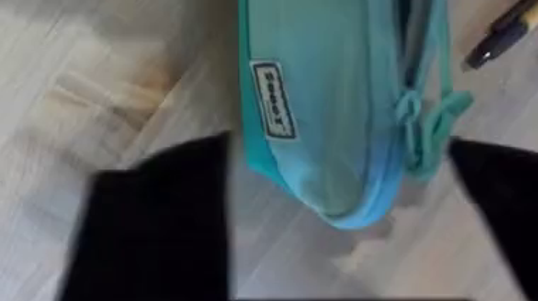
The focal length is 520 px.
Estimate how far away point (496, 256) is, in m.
0.295
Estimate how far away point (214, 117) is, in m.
0.258
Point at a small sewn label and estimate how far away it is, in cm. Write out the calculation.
Location: (278, 120)
Edges: (262, 61), (282, 139)
Size in the image = sqrt((282 - 262)^2 + (139 - 61)^2) = 81 px
Physical size: about 3.4 cm
Depth = focal length * physical size / size in the image = 520 * 3.4 / 81 = 21.8 cm
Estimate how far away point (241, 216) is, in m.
0.266
